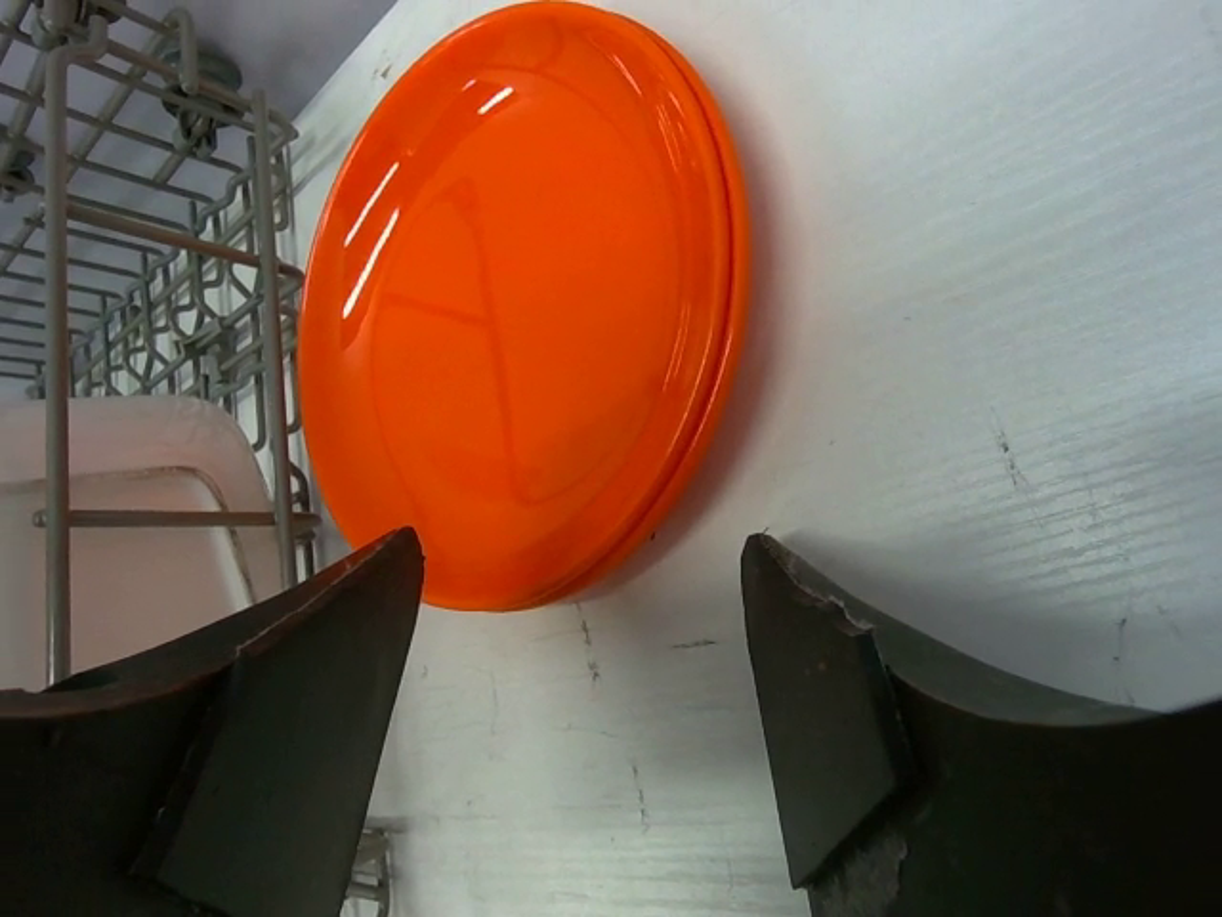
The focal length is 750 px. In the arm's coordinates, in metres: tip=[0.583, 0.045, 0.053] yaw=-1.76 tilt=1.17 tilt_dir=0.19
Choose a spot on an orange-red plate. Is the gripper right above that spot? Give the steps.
Orange-red plate: pixel (516, 316)
Spot straight below the gripper: (617, 554)
Error right in the picture ≈ -0.038 m
Error up in the picture ≈ 0.062 m
Picture right, in the arm's axes = (cos(yaw), sin(yaw)) = (cos(-1.76), sin(-1.76)) = (-0.188, -0.982)
Picture up, in the arm's axes = (-sin(yaw), cos(yaw)) = (0.982, -0.188)
Move = error right · picture right + error up · picture up = -0.038 · (-0.188, -0.982) + 0.062 · (0.982, -0.188) = (0.068, 0.026) m
Goal = tip + move = (0.583, 0.045) + (0.068, 0.026) = (0.651, 0.071) m
Distance to move = √(0.068² + 0.026²) = 0.073 m
Lined up (within 0.02 m)? 0.073 ≥ 0.02, so no
